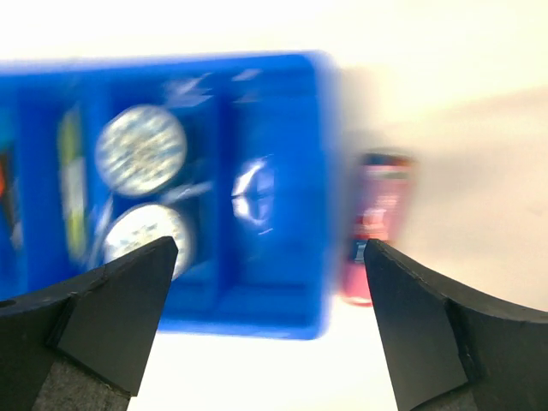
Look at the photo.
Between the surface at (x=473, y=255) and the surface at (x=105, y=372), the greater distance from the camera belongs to the surface at (x=473, y=255).
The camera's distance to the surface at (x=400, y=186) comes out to 26 centimetres.
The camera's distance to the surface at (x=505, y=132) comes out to 29 centimetres.
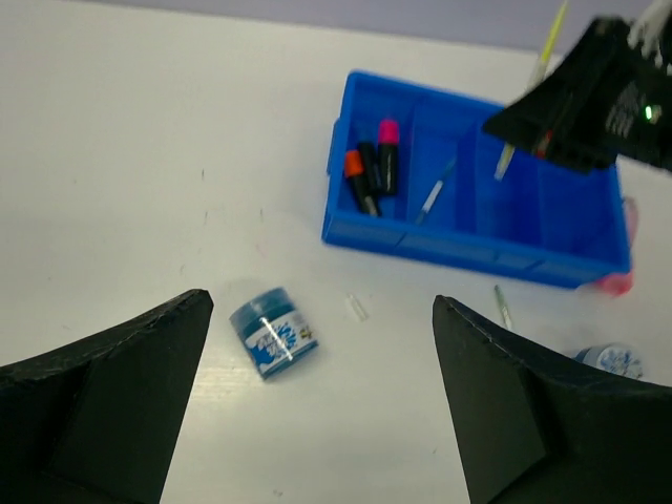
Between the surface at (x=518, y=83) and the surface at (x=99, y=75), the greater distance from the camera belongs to the surface at (x=518, y=83).
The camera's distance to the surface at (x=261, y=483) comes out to 39 centimetres.
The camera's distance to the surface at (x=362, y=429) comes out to 43 centimetres.
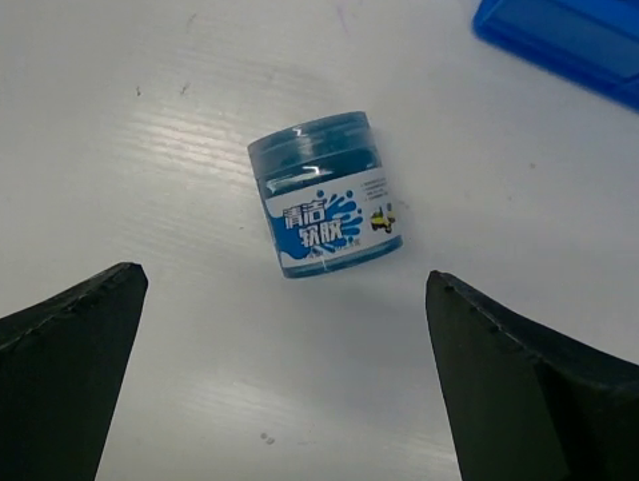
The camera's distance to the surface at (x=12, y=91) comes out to 30 centimetres.
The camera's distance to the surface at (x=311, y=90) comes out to 30 centimetres.
